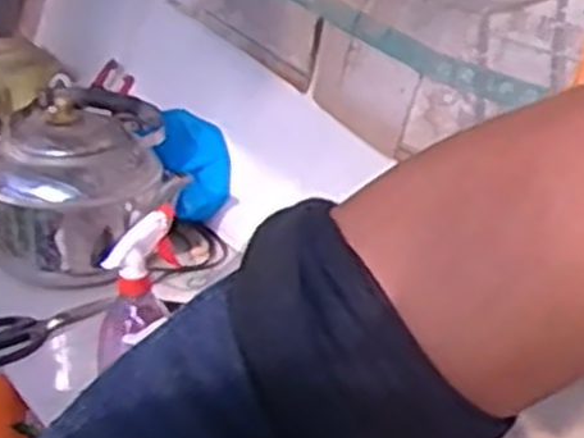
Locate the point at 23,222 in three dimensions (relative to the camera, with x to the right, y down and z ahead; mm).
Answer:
(-333, 4, 1251)

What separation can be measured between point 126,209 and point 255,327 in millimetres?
934

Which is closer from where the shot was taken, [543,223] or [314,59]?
[543,223]

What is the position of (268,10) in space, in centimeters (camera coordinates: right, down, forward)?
(-3.1, -27.2, 132.2)

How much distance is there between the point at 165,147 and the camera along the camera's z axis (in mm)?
1263

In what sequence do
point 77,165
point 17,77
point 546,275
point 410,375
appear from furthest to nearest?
1. point 17,77
2. point 77,165
3. point 410,375
4. point 546,275

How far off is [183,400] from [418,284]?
81 mm

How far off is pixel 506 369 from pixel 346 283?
2.07 inches

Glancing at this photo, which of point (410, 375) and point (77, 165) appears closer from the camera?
point (410, 375)

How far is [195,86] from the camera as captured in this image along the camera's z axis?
168.7 cm

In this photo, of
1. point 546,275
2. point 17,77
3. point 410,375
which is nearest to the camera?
point 546,275

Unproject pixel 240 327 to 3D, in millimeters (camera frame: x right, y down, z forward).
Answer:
(-16, 33, 314)

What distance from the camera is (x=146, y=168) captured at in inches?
48.72

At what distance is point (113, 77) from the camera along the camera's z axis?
1.67 metres

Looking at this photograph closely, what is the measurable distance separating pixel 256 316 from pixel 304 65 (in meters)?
0.99

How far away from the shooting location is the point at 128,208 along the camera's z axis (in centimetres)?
122.2

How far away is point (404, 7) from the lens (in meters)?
1.13

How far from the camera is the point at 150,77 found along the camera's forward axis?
169.7 centimetres

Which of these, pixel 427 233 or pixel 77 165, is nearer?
pixel 427 233

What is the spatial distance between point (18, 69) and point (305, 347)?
5.130 feet

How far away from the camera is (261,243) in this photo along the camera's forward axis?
0.33 metres

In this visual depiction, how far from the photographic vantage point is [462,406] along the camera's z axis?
1.040ft

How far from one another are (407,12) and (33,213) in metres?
0.52
